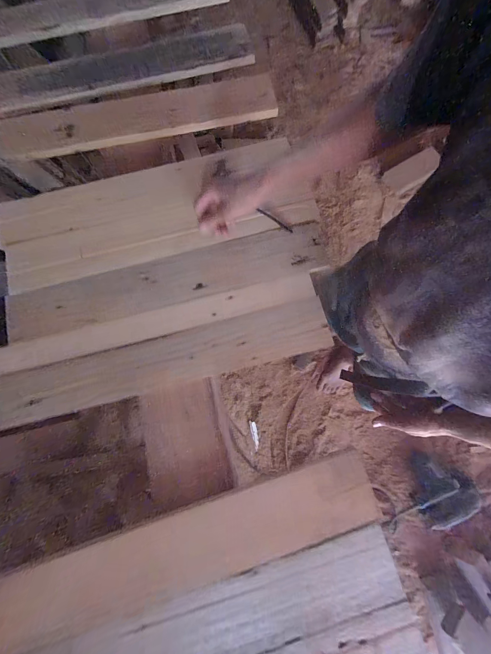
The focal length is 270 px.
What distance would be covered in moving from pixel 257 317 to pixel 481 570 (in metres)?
1.15

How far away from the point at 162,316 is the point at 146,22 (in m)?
0.76

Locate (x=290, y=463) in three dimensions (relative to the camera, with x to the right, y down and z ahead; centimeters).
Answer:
(19.0, 54.2, 119.1)

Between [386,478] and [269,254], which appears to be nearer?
[269,254]

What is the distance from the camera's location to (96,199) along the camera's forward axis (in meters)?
0.57

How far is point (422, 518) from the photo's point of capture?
105.6 centimetres

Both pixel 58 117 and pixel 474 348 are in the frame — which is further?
pixel 58 117

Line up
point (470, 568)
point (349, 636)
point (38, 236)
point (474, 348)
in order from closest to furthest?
point (474, 348) → point (349, 636) → point (38, 236) → point (470, 568)

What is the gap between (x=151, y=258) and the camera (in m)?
0.55

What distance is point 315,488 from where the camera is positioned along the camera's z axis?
490 millimetres

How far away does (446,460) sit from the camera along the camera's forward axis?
109.1 cm

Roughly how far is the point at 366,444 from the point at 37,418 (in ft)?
3.74

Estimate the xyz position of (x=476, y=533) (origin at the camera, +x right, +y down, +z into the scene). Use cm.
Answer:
(80.4, 70.1, 100.8)

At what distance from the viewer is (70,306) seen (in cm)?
54.2

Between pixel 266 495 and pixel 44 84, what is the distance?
981 mm

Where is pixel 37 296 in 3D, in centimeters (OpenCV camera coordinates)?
(-40.0, -6.5, 54.3)

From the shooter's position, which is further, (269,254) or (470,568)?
(470,568)

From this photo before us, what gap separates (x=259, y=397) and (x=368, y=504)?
2.489 ft

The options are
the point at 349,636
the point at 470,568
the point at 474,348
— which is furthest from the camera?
the point at 470,568

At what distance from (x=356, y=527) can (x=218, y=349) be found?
1.211 feet

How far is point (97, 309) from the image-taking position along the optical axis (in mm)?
542

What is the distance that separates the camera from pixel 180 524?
0.48 m

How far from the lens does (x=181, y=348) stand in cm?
52.7
